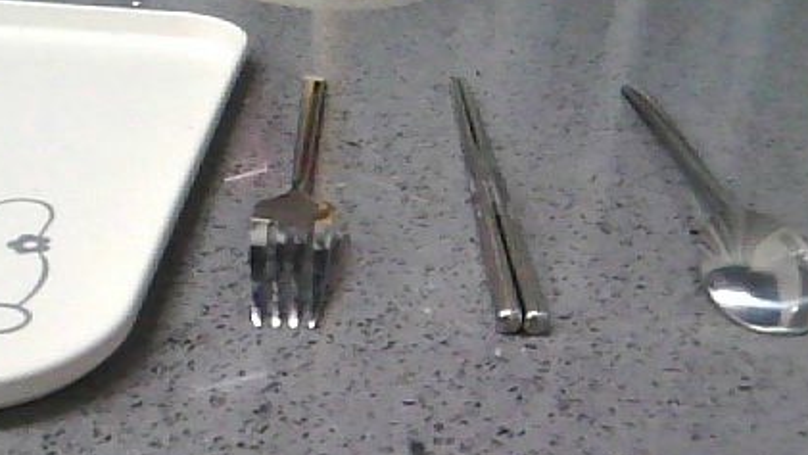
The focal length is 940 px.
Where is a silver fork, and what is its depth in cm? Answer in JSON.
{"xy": [294, 223], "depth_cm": 26.6}
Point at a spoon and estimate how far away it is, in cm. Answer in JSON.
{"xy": [762, 277], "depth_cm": 27.9}
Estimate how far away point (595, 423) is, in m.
0.223
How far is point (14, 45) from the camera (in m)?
0.412
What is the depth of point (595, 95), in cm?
40.8
